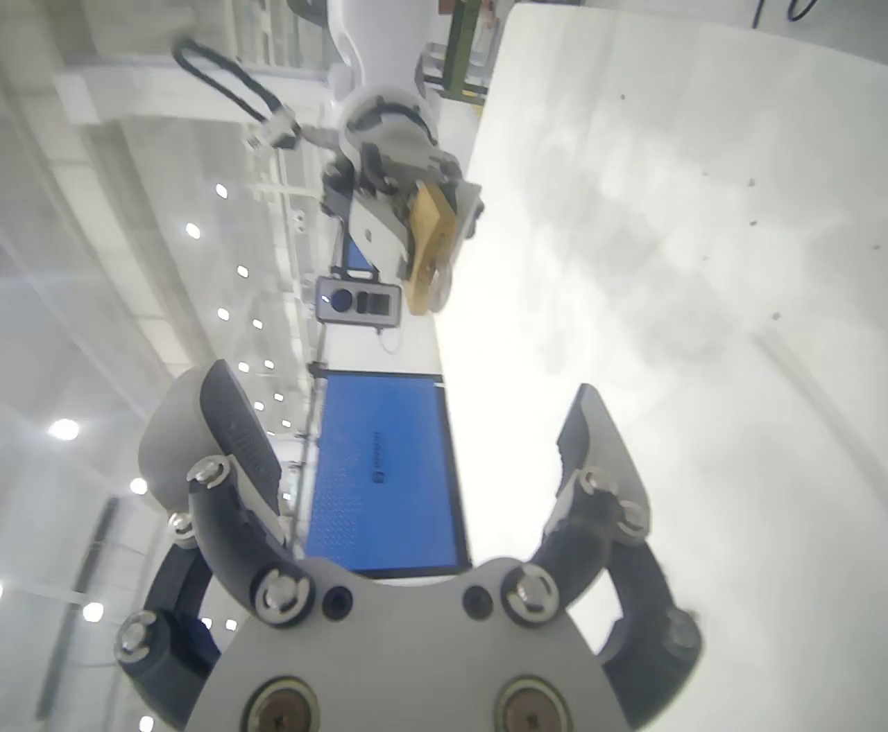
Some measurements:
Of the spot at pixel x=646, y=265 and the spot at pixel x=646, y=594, the spot at pixel x=646, y=594 is higher.
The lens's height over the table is 19 centimetres.
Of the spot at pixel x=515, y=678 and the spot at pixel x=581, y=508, the spot at pixel x=515, y=678 is higher.
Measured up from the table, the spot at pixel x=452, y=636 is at 17 centimetres.
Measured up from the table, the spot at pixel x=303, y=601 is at 20 centimetres.
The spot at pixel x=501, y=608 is 16 centimetres above the table.
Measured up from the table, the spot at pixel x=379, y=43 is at 19 centimetres.
